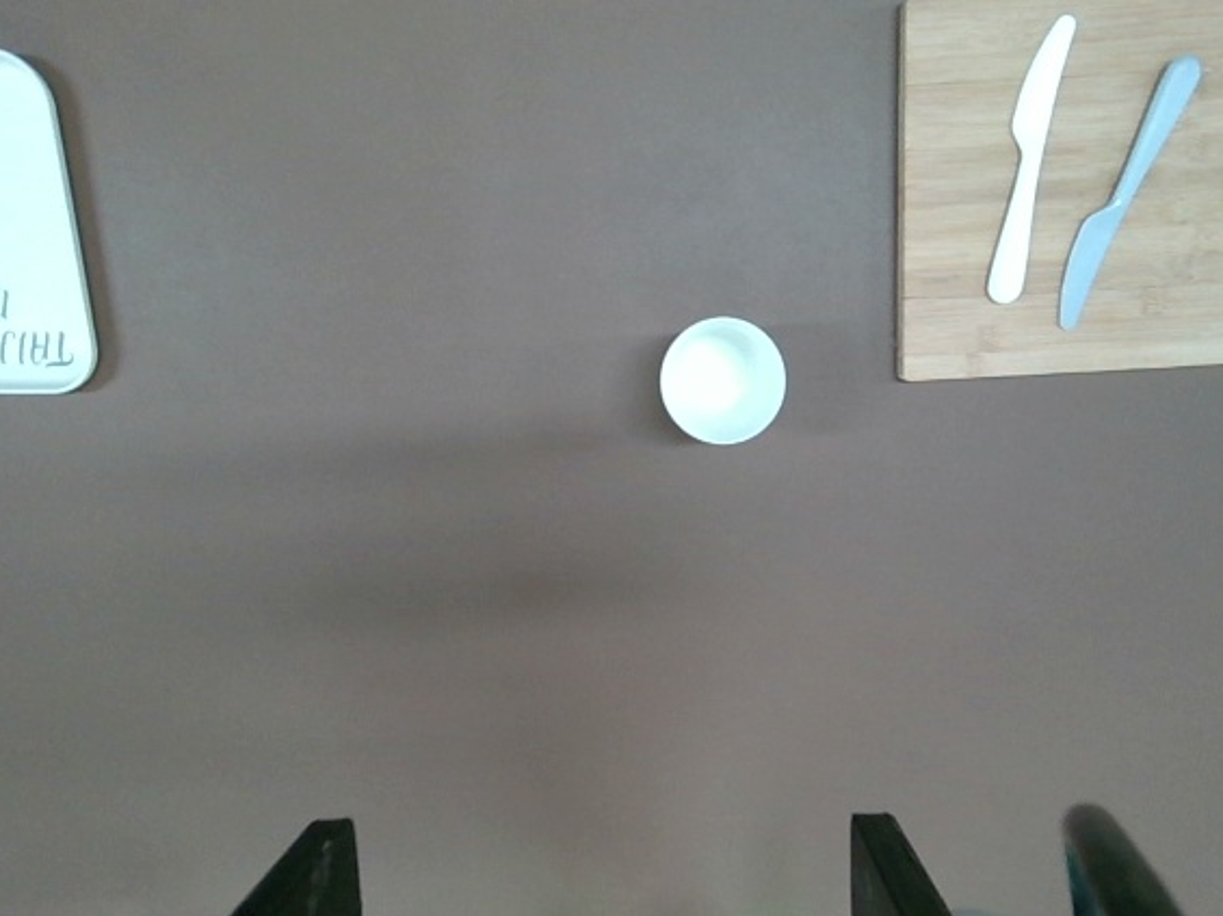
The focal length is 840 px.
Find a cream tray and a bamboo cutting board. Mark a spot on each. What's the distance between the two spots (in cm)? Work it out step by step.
Cream tray: pixel (16, 215), depth ≈ 56.6 cm
Bamboo cutting board: pixel (1178, 239), depth ≈ 54.6 cm
Gap across the image ≈ 78.1 cm
Depth gap = 56.6 - 54.6 = 2.0 cm
Total distance = √(gap across the image² + depth gap²) = √(78.1² + 2.0²) = 78.1 cm
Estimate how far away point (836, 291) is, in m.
0.574
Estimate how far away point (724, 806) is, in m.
0.675
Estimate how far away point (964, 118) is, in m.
0.531
